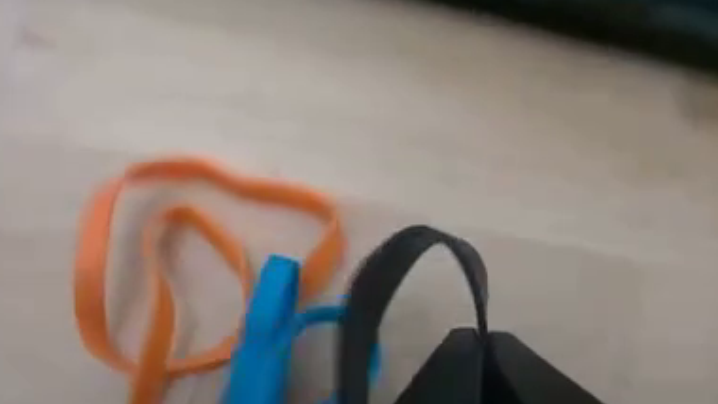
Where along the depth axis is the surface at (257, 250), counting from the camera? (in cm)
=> 16.0
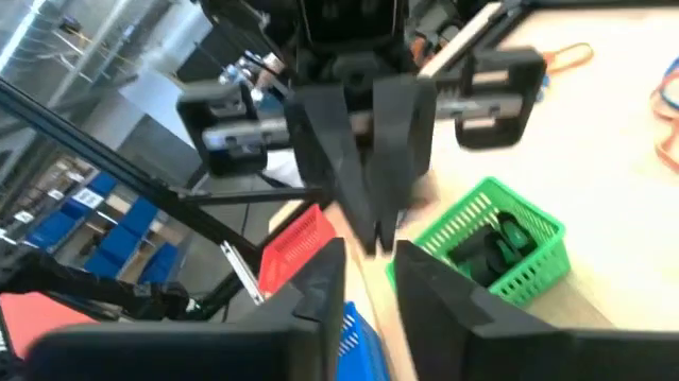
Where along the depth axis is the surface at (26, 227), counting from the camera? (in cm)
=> 291.6
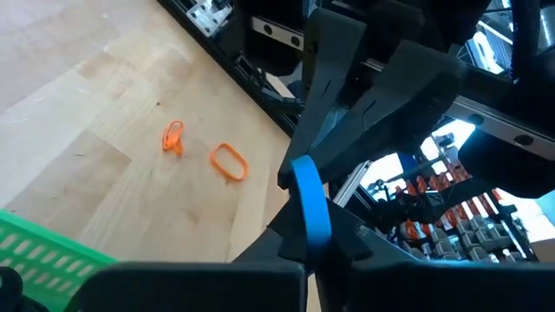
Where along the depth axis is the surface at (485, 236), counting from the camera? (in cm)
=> 287.4
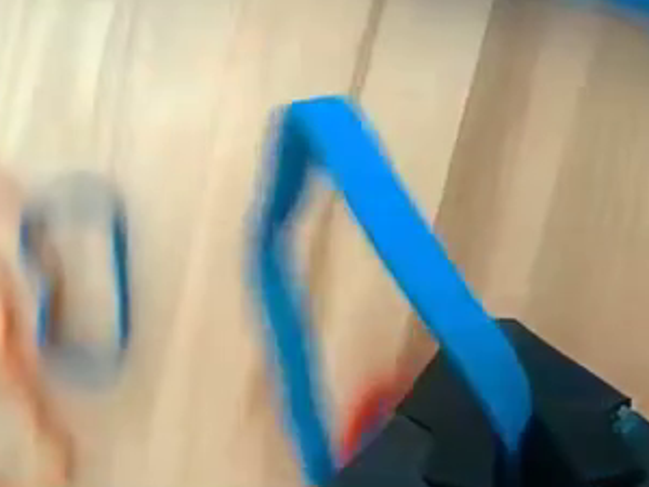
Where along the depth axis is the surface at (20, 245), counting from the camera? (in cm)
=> 28.7
